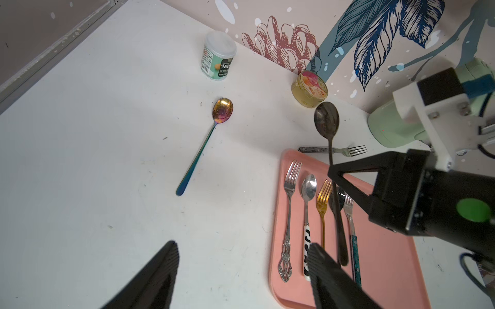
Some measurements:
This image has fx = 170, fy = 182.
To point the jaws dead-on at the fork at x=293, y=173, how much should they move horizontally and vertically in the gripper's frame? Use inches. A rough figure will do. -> Move 4 inches to the right and 5 inches down.
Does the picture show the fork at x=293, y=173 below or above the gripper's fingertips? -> In the picture, the fork at x=293, y=173 is above the gripper's fingertips.
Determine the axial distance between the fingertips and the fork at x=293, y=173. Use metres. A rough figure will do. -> 0.25 metres forward.
